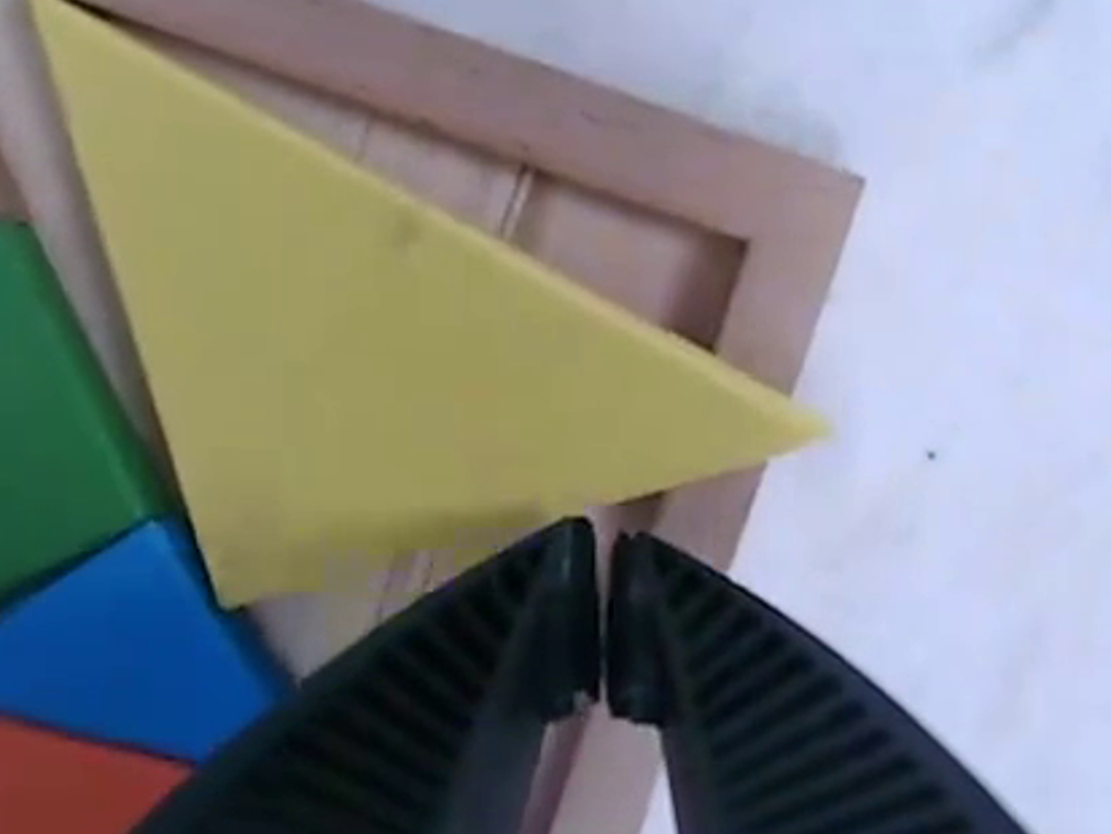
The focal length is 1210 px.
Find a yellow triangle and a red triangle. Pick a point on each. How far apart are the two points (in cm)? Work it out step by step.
Yellow triangle: at (377, 377), depth ≈ 12.9 cm
Red triangle: at (44, 800), depth ≈ 13.4 cm
Offset in the image plane ≈ 6.0 cm
Depth offset = 13.4 - 12.9 = 0.5 cm
Straight-line distance = √(offset in the image plane² + depth offset²) = √(6.0² + 0.5²) = 6.0 cm
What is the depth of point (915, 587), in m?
0.138
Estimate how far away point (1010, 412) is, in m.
0.137
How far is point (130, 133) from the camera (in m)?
0.128
